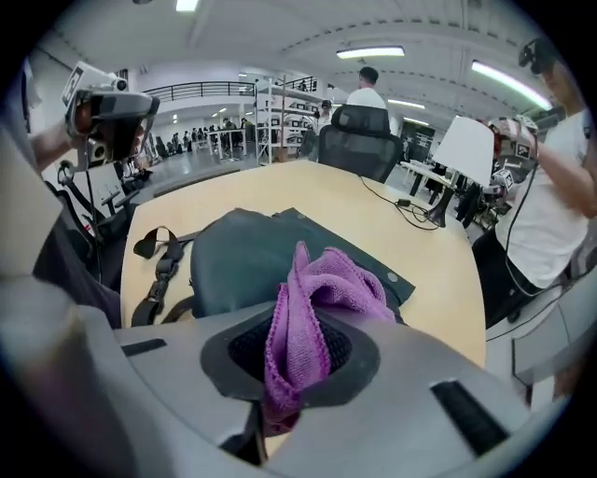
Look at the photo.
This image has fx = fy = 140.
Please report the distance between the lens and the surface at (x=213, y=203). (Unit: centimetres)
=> 39.1 centimetres
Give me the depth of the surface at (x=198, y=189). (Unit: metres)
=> 0.476 metres
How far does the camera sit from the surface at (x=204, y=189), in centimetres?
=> 47.7 centimetres
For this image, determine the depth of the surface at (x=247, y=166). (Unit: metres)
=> 2.897 metres
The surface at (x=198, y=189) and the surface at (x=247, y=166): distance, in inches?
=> 113.1 inches
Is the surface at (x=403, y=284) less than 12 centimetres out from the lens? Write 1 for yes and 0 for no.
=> 0
